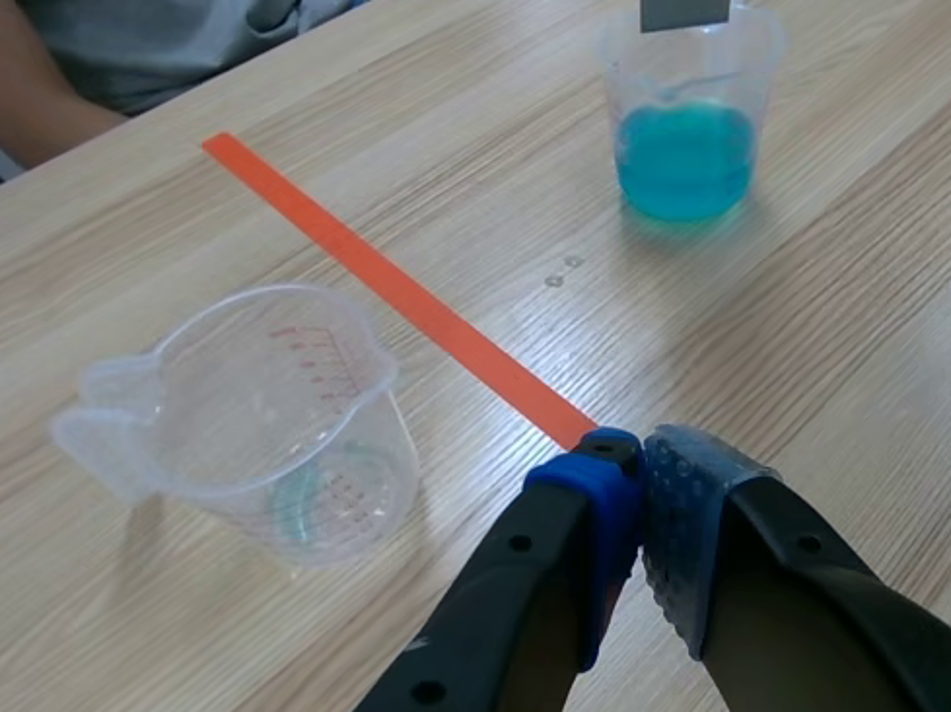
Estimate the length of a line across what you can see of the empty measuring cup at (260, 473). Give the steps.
True size ~ 10.8 cm
Opposite edges: (185, 325), (308, 568)
Size in pixels = sqrt((308 - 185)**2 + (568 - 325)**2) = 272 px
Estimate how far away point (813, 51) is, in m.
0.52
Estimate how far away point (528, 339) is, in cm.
38.9
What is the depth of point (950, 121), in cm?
47.2
